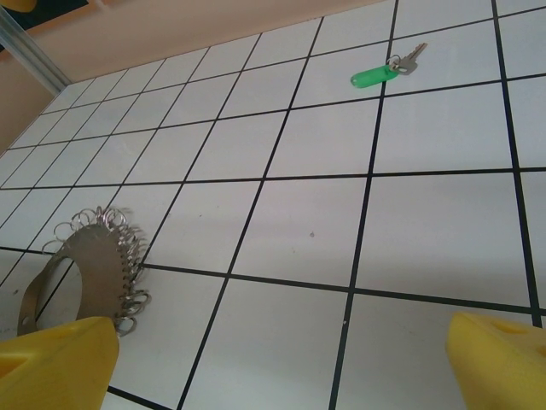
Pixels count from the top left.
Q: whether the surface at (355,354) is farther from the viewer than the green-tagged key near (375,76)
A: No
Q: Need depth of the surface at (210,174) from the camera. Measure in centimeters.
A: About 35.9 centimeters.
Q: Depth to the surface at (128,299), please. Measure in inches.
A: It's about 11.7 inches away.
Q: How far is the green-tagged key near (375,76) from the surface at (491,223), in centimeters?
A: 19.7 centimeters or so.
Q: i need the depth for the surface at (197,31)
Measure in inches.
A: 23.3 inches, roughly.
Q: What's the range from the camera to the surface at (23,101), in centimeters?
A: I'd say 74.0 centimeters.
